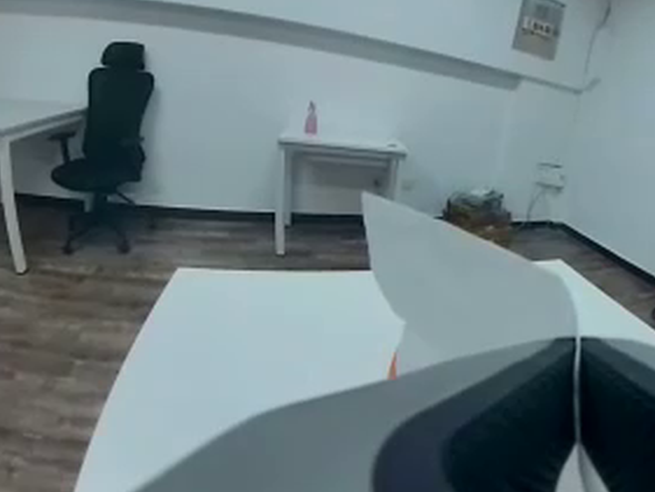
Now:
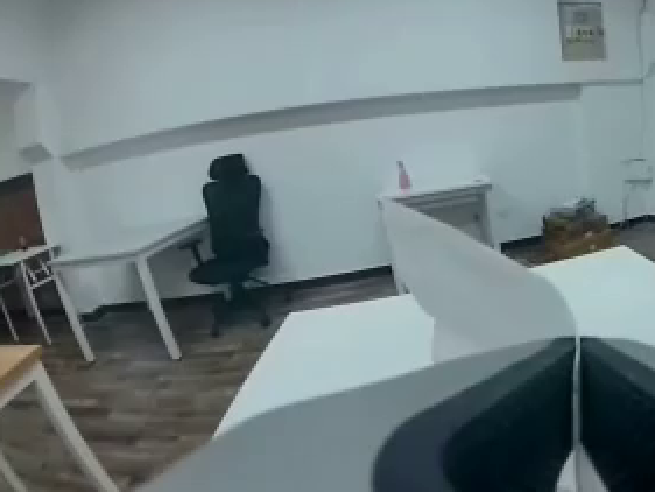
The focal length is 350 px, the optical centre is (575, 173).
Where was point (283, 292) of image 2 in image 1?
[147, 216]
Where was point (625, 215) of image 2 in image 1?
[528, 217]
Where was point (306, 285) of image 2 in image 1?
[174, 214]
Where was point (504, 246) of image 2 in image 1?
hidden
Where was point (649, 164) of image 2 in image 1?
[563, 173]
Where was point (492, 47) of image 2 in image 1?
[447, 13]
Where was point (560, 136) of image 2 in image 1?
[487, 123]
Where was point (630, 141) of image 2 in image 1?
[553, 146]
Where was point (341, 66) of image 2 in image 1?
out of view
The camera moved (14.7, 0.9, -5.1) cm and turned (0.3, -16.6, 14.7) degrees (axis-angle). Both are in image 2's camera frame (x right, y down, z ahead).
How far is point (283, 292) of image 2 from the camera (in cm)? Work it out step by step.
Same point in image 1: (147, 216)
Lens distortion: too large to triangulate
Depth by eye: about 212.2 cm
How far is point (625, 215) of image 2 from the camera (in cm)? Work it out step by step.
Same point in image 1: (528, 217)
Lens distortion: small
Without the rotation = (528, 217) rotated by (-0.3, 16.6, -14.7) degrees = (642, 217)
Disparity in x = 642 - 625 = 17 px
Pixels from centre = 642 - 575 = 67 px
Depth = (focal length * move right - pixels from centre * move ahead) / disparity = (350 * 14.7 - 67 * (-5.1)) / 17 = (5145 - (-341.7)) / 17 = 5486.7 / 17 = 322.7 cm
